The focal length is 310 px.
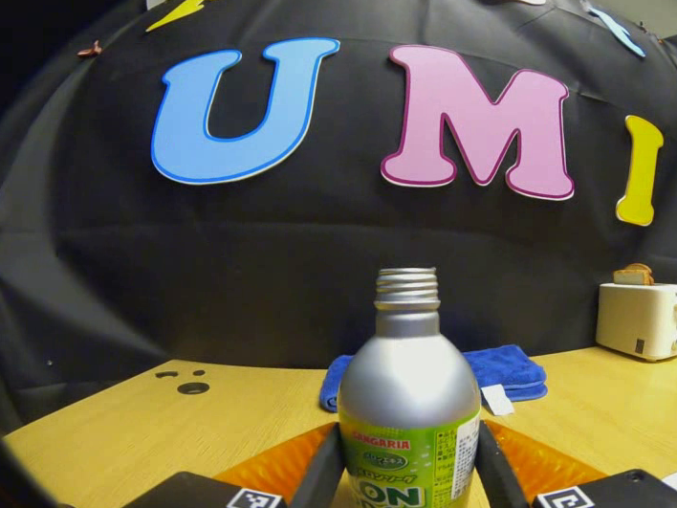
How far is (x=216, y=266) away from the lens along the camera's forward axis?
509 millimetres

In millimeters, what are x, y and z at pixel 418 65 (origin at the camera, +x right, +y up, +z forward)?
(114, 388, 439)

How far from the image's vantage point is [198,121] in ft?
1.55

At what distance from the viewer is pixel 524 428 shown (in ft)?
0.73

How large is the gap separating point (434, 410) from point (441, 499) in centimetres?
5.7

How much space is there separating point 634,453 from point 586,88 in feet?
2.53

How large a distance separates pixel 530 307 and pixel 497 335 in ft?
0.29

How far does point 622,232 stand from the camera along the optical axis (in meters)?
0.44

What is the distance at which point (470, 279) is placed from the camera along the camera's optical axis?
0.48 metres

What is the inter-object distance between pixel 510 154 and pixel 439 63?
0.766 feet

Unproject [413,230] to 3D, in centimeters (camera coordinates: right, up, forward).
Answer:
(11.8, 4.5, 47.7)

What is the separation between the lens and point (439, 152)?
0.45 metres

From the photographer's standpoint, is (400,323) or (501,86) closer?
(400,323)

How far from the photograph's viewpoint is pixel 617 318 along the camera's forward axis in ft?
1.35

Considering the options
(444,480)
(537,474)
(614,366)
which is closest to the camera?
(537,474)

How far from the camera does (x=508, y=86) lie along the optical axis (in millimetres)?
421

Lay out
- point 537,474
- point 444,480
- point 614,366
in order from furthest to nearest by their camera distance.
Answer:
point 614,366
point 444,480
point 537,474

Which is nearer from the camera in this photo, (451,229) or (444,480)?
(444,480)

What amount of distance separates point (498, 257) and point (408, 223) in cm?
17.3

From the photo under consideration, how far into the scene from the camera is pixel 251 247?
0.50m

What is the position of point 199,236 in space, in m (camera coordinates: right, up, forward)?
(-0.249, 0.039, 0.506)

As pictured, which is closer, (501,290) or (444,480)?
(444,480)

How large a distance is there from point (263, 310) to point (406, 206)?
0.31m
